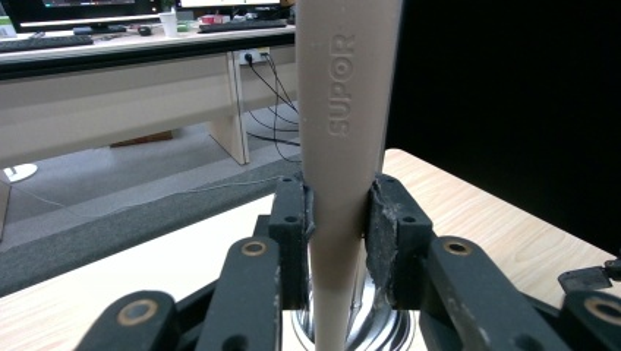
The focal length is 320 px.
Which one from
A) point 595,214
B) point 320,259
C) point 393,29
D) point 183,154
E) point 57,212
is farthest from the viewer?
point 183,154

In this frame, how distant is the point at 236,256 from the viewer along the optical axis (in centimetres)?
6.8

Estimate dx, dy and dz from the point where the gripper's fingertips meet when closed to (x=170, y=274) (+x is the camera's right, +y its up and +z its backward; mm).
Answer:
(-203, -129, -324)

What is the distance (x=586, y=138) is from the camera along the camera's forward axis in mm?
814

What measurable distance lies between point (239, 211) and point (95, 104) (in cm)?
118.8

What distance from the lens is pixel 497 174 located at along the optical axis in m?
1.024

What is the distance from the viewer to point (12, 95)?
1183 mm

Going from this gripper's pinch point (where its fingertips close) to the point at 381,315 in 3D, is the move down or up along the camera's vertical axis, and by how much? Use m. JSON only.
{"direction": "down", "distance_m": 0.161}

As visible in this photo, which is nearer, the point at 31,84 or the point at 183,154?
the point at 31,84

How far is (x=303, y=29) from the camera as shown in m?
0.075

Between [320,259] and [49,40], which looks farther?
[49,40]

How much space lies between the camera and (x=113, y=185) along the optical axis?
1.767m

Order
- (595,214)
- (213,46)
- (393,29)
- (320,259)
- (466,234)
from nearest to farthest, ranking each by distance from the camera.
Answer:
1. (393,29)
2. (320,259)
3. (466,234)
4. (595,214)
5. (213,46)

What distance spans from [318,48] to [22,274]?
1675mm

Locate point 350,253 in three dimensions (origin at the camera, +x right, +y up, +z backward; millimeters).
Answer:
(14, -27, -110)

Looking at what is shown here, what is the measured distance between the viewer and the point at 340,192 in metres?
0.093

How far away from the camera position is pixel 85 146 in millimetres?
1403

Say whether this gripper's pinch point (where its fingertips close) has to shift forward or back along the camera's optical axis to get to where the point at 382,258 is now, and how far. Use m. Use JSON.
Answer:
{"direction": "back", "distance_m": 0.028}

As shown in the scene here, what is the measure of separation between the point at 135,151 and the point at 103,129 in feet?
2.391

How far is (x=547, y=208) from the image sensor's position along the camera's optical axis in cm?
93.3

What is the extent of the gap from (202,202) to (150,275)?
1.265 meters

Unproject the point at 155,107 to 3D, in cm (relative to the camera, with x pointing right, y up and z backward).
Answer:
(-74.0, 32.7, -151.4)

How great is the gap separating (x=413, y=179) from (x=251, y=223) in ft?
1.112

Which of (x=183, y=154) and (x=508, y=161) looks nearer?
(x=508, y=161)

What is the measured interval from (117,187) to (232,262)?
6.515ft

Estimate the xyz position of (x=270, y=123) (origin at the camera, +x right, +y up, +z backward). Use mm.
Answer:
(-307, 396, -2411)

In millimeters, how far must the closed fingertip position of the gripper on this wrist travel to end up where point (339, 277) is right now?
31
